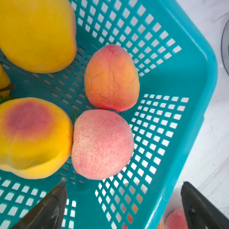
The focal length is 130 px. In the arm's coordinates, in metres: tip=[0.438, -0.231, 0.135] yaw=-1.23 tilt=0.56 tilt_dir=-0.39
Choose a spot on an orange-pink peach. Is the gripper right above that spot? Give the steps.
Orange-pink peach: pixel (111, 77)
Spot straight below the gripper: (107, 166)
Gap right in the image ≈ 0.007 m
Gap up in the image ≈ 0.085 m
Image right, in the arm's axes = (cos(yaw), sin(yaw)) = (cos(-1.23), sin(-1.23)) = (0.334, -0.942)
Image up, in the arm's axes = (-sin(yaw), cos(yaw)) = (0.942, 0.334)
Move = gap right × image right + gap up × image up = 0.007 × (0.334, -0.942) + 0.085 × (0.942, 0.334) = (0.082, 0.022) m
New position = tip + move = (0.438, -0.231) + (0.082, 0.022) = (0.520, -0.209) m
Distance to move = √(0.082² + 0.022²) = 0.085 m
Lined up (within 0.02 m)? 0.085 ≥ 0.02, so no
